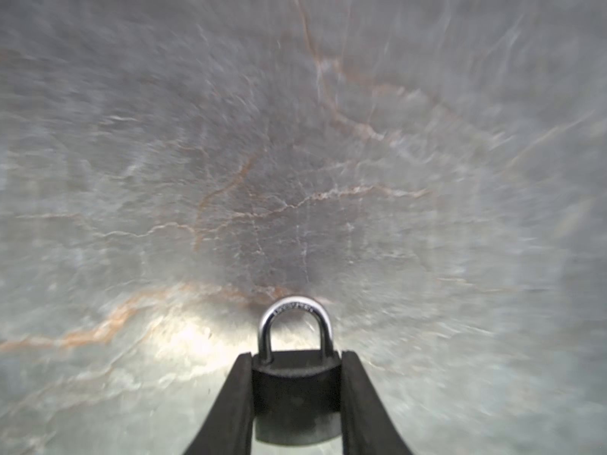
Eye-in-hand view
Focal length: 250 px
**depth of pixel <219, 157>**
11.0 centimeters

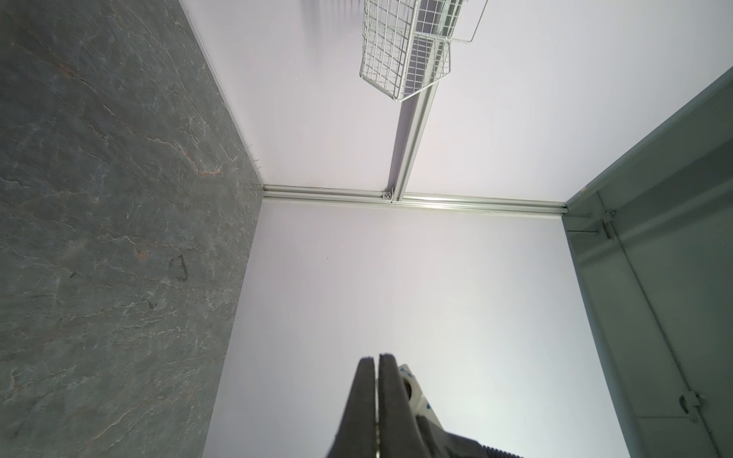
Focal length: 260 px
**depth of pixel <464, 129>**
58.7 centimeters

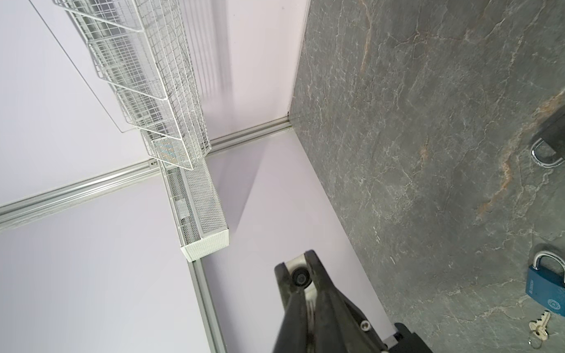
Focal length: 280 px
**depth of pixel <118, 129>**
65.6 centimeters

